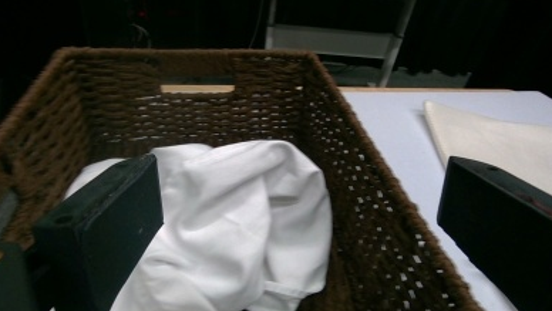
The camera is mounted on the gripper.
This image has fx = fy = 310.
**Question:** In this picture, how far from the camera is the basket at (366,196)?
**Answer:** Approx. 23.9 centimeters

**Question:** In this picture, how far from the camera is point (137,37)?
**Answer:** Approx. 168.5 centimeters

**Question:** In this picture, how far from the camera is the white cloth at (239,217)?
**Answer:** Approx. 22.3 centimeters

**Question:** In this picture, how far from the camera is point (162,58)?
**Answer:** Approx. 31.8 centimeters

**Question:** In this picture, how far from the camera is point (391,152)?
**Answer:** Approx. 43.1 centimeters

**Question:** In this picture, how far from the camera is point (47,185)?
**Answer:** Approx. 25.1 centimeters

